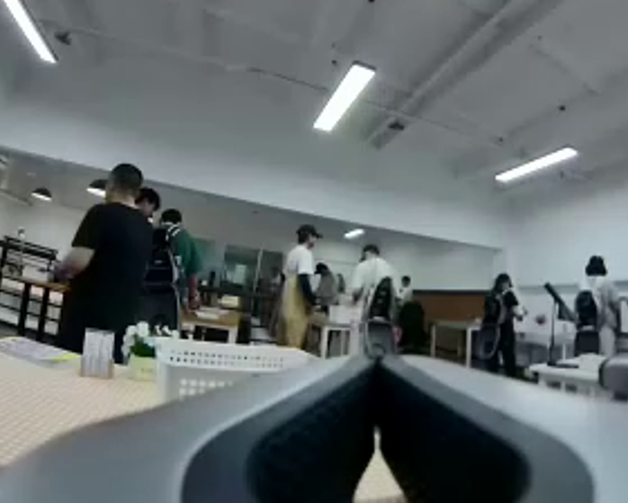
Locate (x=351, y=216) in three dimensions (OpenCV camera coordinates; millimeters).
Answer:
(484, -454, 4424)

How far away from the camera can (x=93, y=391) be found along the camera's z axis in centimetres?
80.2

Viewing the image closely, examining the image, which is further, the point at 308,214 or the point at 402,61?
the point at 308,214

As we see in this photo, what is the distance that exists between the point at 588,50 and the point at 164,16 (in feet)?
13.765

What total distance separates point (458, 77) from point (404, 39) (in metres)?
0.650

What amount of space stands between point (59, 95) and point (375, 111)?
13.184 ft

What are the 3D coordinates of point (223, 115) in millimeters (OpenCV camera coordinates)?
(-1192, -1684, 4040)

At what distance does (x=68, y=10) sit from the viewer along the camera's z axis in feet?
8.836

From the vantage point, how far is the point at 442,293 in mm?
5806

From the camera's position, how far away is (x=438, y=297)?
19.456ft

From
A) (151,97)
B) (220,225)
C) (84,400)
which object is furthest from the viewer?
(220,225)

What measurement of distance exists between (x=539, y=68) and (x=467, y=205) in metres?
2.660

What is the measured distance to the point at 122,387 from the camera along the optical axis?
0.889 meters

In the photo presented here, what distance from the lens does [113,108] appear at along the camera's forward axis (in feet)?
12.123

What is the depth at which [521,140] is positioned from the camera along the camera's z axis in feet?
12.086

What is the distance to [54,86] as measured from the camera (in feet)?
11.466

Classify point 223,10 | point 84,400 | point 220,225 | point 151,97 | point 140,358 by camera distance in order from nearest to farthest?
point 84,400, point 140,358, point 223,10, point 151,97, point 220,225

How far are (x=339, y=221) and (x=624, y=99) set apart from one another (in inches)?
144.75

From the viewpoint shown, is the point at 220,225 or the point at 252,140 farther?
the point at 220,225

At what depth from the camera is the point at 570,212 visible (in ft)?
13.171

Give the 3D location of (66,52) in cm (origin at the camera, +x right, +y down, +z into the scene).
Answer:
(-327.5, -234.7, 343.0)

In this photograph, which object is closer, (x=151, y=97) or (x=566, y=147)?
(x=566, y=147)

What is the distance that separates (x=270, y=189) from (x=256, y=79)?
1397mm
